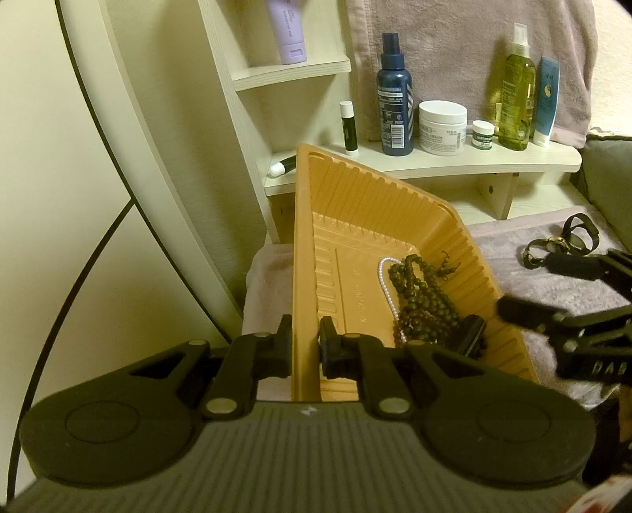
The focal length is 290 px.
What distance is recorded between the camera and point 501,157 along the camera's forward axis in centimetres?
31.2

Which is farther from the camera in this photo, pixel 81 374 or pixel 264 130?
pixel 264 130

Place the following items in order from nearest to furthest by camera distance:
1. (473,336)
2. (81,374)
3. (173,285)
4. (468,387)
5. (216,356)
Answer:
(468,387), (216,356), (473,336), (81,374), (173,285)

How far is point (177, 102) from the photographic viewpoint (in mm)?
339

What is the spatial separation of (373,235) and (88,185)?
36.7 centimetres

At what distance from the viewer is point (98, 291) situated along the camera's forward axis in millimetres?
302

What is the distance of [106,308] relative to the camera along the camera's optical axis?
1.019ft

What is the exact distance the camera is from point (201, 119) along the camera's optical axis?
1.191 feet

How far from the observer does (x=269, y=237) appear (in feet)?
1.34

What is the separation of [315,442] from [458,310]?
26.3 centimetres

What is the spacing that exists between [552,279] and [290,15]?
42.8 cm

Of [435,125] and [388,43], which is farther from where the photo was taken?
[435,125]

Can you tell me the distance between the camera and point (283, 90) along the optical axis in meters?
0.34

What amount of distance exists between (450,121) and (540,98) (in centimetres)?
19.0

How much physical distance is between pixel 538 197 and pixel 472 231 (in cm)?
19.1

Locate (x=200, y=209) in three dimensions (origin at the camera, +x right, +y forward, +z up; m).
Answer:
(-0.186, 0.472, 0.069)

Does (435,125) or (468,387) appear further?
(435,125)

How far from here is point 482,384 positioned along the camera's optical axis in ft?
0.20

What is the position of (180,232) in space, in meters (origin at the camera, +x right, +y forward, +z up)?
(-0.212, 0.450, 0.029)

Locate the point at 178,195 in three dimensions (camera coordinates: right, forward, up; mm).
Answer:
(-204, 418, 85)

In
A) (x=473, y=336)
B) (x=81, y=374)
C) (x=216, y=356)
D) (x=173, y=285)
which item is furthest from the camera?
(x=173, y=285)

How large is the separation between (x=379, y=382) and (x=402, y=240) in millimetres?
299

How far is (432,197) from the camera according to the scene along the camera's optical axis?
329 mm
